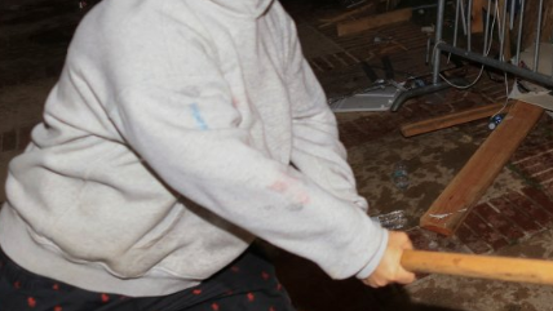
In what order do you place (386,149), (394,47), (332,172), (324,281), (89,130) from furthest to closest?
1. (394,47)
2. (386,149)
3. (324,281)
4. (332,172)
5. (89,130)

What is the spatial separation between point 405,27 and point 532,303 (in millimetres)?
4601

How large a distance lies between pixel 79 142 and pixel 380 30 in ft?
19.3

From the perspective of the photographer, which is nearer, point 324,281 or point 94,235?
point 94,235

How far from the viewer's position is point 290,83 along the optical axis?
7.46 feet

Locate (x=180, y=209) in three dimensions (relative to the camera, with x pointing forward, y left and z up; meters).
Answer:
(2.04, 0.24, -0.14)

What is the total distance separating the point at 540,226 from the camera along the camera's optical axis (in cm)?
400

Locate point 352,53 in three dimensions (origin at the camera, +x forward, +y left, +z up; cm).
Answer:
(703, -71, 96)

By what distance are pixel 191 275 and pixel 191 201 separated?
0.71 feet

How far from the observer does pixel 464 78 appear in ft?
19.8

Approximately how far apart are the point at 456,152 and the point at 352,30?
9.51ft

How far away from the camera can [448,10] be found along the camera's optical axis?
7428 mm

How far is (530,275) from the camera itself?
5.48ft

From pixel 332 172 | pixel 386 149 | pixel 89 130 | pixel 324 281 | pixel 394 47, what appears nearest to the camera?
pixel 89 130

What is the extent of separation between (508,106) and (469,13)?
772 mm

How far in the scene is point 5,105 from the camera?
21.9 feet

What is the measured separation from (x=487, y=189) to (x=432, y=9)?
3.87m

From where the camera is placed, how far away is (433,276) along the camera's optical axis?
3.73 m

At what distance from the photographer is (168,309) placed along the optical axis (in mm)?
2228

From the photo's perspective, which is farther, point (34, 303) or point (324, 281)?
point (324, 281)

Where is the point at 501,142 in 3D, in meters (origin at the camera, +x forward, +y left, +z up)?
(4.75, -1.47, 0.08)

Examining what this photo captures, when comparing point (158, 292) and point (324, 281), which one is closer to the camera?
point (158, 292)

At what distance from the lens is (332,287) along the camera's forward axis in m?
3.80
